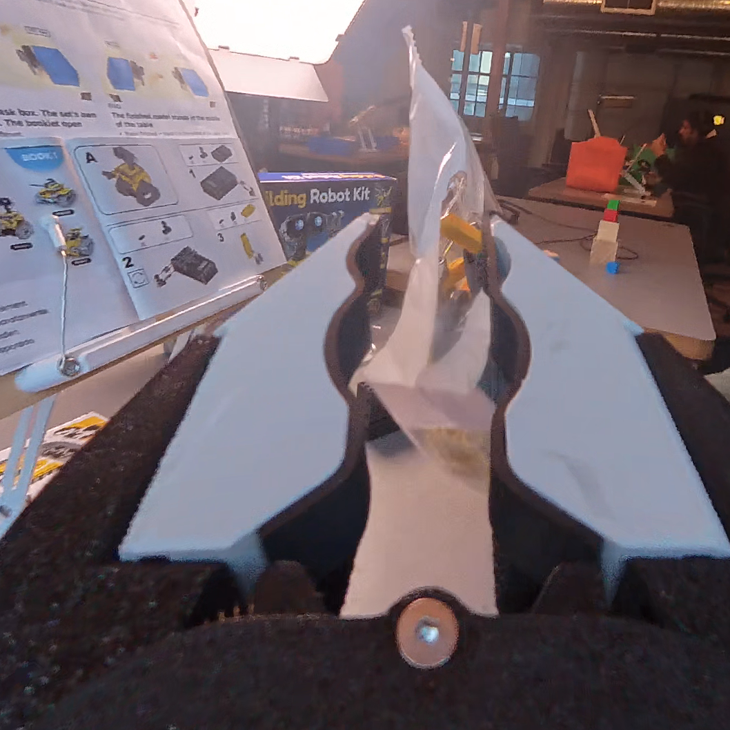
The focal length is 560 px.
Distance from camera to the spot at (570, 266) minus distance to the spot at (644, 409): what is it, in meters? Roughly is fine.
0.96 metres.
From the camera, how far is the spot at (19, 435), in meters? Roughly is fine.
0.42 metres.
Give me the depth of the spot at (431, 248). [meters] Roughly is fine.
0.14 metres.
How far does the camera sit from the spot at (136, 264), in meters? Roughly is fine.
0.40 metres.
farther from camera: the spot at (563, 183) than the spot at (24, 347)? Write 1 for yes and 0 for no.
1
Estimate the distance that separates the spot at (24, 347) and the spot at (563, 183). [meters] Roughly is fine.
3.38 metres.
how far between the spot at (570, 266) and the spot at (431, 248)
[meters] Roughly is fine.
1.00 metres.
